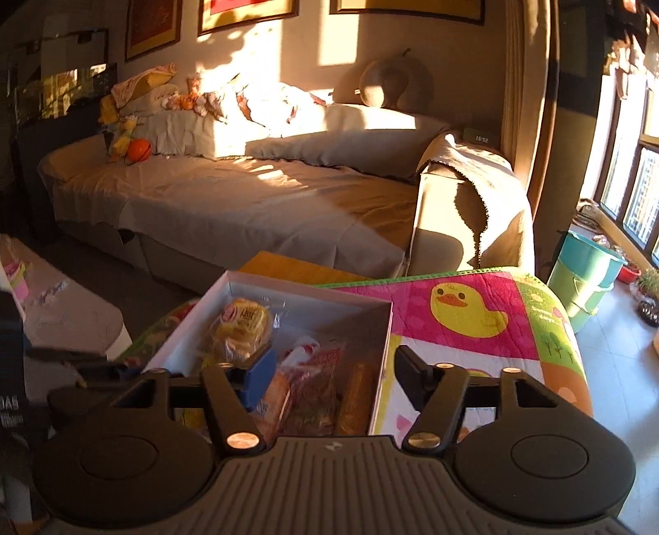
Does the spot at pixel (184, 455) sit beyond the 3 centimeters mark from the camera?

Yep

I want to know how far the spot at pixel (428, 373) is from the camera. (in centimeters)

~9.5 centimeters

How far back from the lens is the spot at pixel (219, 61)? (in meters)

~1.403 meters

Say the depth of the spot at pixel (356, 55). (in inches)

~46.7 inches

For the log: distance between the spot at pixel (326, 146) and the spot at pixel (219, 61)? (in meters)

~0.998 meters

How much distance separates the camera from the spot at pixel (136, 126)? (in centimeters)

~151.5 centimeters

